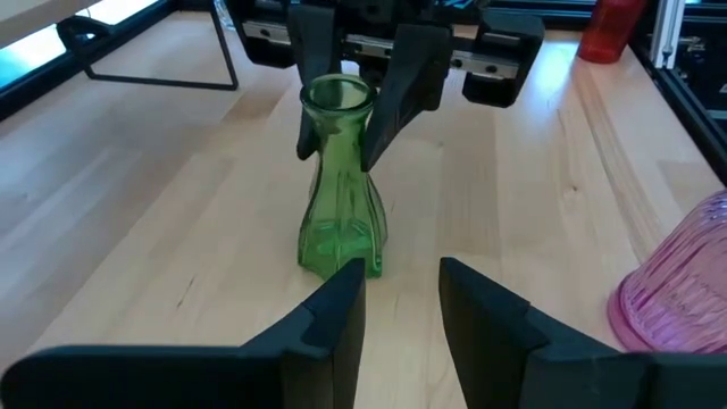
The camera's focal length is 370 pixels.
Input: Does moving the green vase at (342, 236) a short way to the left in the image take it farther from the pink ribbed vase at (667, 301)?
[A] yes [B] no
Output: A
Input: To stop the pink ribbed vase at (667, 301) from being pushed sideways into the green vase at (342, 236), which side of the pink ribbed vase at (667, 301) should a stopper go on, right or left, as the camera sees it?
[A] left [B] right
Output: A
